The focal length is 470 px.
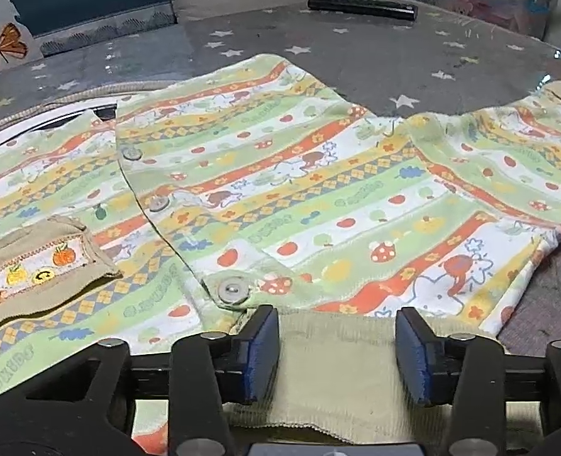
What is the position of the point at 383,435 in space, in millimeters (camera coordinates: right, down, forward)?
(30, 64, 131)

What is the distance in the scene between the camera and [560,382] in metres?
0.07

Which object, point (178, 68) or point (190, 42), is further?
point (190, 42)

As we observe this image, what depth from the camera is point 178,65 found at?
45.2 cm

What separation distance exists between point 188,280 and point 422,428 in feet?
0.36

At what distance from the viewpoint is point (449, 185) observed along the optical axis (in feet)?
0.80

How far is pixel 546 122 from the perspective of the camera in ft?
1.05

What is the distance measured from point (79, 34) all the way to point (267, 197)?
1707 mm

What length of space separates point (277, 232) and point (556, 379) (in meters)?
0.16

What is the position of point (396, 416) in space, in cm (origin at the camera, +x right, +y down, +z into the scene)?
(3.5, 6.0, 13.7)

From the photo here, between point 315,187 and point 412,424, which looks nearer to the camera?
point 412,424

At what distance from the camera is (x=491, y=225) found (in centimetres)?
21.6

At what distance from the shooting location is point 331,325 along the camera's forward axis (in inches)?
6.54

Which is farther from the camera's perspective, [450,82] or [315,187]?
[450,82]

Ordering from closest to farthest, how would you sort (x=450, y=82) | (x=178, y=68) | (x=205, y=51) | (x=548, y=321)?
(x=548, y=321)
(x=450, y=82)
(x=178, y=68)
(x=205, y=51)

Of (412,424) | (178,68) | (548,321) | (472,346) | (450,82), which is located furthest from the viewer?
(178,68)

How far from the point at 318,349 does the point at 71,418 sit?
0.10 meters

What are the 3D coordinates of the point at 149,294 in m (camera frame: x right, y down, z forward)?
(-0.057, 0.029, 0.197)

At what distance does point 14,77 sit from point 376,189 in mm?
459

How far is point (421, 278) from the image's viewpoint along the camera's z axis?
19.3 centimetres

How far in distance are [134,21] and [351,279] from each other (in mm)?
1822

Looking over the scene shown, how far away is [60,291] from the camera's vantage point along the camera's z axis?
200mm

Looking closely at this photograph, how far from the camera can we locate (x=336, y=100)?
32.9 cm
